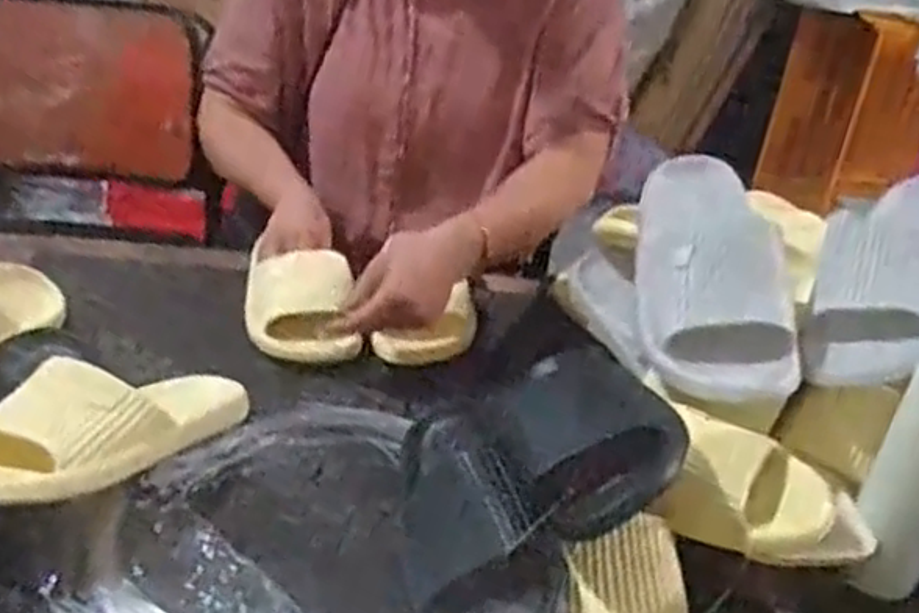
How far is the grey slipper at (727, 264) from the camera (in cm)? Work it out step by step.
Edge pixels: (699, 155), (724, 402)
Actual size across the line of sight: about 20.0 cm
Apparent size = sqrt((724 - 699)^2 + (402 - 155)^2) = 248 px
Focal length: about 1010 px
Distance from the camera = focal length * actual size / apparent size = 1010 * 20.0 / 248 = 81.5 cm
